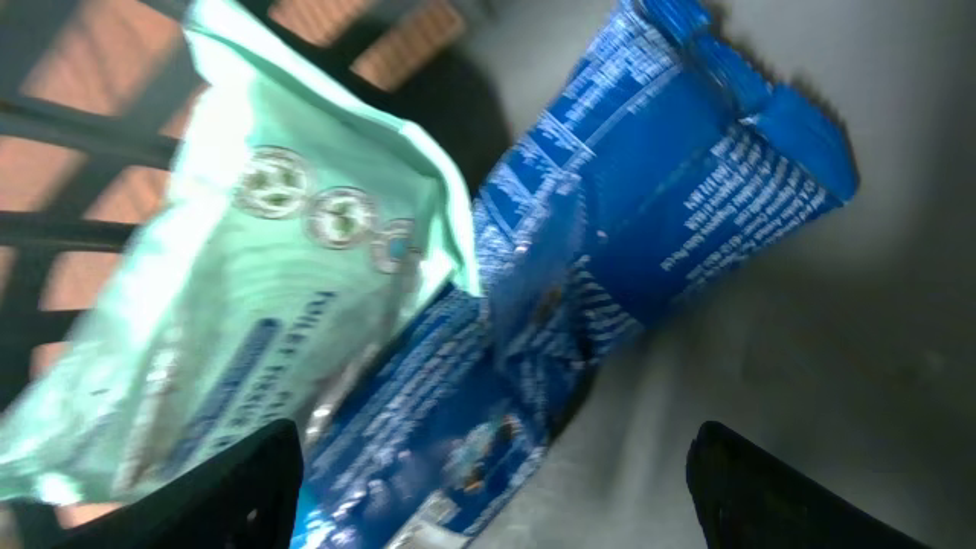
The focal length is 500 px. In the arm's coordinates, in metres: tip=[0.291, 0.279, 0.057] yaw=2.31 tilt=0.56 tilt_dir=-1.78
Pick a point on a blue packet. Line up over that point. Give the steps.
Blue packet: pixel (679, 160)
Going straight down, the gripper lands at: (515, 422)
Error right in the image ~ 0.034 m
Error up in the image ~ 0.055 m
Image right, in the arm's axes = (cos(yaw), sin(yaw)) = (cos(2.31), sin(2.31)) = (-0.674, 0.739)
Image up, in the arm's axes = (-sin(yaw), cos(yaw)) = (-0.739, -0.674)
Move = error right * image right + error up * image up = 0.034 * (-0.674, 0.739) + 0.055 * (-0.739, -0.674) = (-0.064, -0.012) m
Goal = tip + move = (0.291, 0.279) + (-0.064, -0.012) = (0.227, 0.267) m
Distance to move = sqrt((-0.064)**2 + (-0.012)**2) = 0.065 m
Lined up before the move (within 0.02 m)? 0.065 >= 0.02, so no
